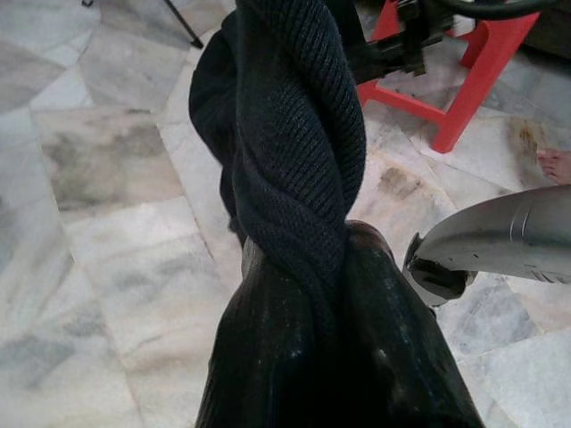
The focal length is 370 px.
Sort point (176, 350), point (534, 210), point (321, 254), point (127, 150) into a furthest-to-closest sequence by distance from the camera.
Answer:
1. point (127, 150)
2. point (176, 350)
3. point (534, 210)
4. point (321, 254)

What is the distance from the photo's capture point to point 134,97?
3.291ft

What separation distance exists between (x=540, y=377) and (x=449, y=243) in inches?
23.25

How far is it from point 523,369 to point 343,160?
941mm

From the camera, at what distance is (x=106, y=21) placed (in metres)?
1.095

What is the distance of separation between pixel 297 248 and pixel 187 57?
44.76 inches

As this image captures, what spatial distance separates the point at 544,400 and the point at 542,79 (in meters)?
0.881

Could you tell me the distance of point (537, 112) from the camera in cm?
102.7

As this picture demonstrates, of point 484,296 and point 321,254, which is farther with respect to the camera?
point 484,296

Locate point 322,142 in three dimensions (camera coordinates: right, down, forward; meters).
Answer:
(0.006, -0.014, 0.070)

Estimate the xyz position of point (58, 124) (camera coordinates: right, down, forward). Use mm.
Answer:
(-628, -241, 968)

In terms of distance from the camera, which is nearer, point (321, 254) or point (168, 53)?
point (321, 254)

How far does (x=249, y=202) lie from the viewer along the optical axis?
7.0 centimetres

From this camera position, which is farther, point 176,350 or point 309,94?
point 176,350

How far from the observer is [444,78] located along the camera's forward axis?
107.1 centimetres

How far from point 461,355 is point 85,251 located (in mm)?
899

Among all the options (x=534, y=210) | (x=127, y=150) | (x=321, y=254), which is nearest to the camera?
(x=321, y=254)

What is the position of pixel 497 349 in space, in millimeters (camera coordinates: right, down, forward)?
(465, 305, 801)

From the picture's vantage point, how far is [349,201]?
3.07 inches

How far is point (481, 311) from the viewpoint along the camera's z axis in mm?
829

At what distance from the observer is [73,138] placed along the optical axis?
0.955m

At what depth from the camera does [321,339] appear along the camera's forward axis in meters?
0.060

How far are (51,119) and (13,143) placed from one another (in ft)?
0.365
